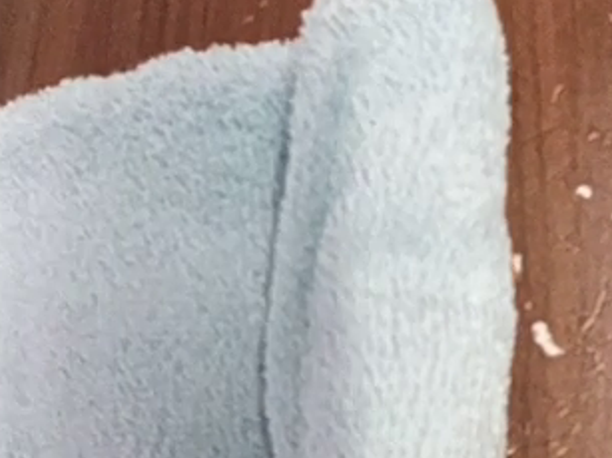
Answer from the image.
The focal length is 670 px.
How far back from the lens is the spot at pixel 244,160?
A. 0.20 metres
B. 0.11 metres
B
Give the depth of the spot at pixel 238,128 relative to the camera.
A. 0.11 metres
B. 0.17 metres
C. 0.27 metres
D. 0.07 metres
A
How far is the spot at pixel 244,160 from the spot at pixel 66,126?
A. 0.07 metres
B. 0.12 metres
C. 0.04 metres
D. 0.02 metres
C
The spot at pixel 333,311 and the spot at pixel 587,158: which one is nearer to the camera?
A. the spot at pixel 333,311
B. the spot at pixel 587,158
A
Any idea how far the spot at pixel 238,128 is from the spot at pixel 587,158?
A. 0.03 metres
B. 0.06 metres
B
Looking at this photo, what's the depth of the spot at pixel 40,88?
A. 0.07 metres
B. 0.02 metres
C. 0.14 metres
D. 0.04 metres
C
